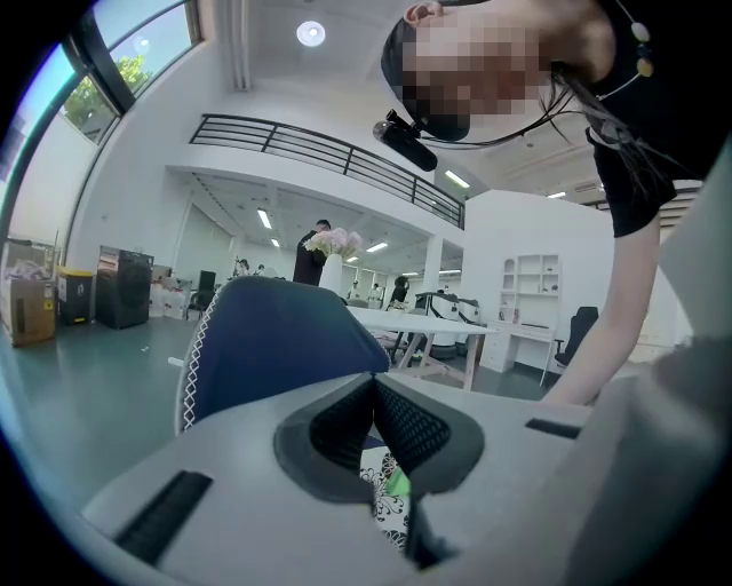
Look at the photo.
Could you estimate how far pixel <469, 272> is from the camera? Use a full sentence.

Looking through the camera, pixel <469, 272> is about 339 cm away.

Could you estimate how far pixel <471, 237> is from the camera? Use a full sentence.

Looking through the camera, pixel <471, 237> is about 344 cm away.

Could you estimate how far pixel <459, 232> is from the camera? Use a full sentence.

Looking through the camera, pixel <459, 232> is about 363 cm away.

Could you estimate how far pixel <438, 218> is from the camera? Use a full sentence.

Looking through the camera, pixel <438, 218> is about 337 cm away.

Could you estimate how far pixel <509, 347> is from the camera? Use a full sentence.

Looking through the camera, pixel <509, 347> is about 202 cm away.

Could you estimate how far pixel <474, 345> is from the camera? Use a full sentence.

Looking through the camera, pixel <474, 345> is about 87 cm away.

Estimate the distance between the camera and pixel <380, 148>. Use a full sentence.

The camera depth at pixel <380, 148> is 303 cm.

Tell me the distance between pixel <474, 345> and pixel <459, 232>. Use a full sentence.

The Euclidean distance from pixel <474, 345> to pixel <459, 232> measures 356 cm.

